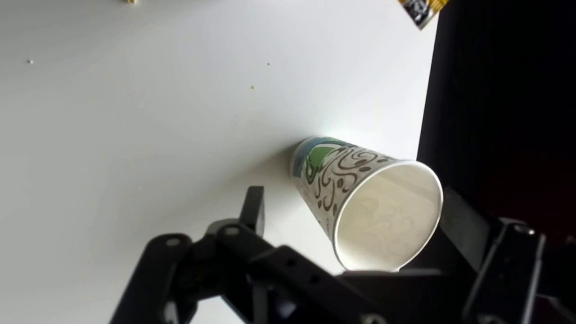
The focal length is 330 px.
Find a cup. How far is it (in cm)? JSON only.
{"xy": [390, 209], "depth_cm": 24.6}
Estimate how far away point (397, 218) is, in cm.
24.4
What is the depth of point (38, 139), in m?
0.23
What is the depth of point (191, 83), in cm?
25.0
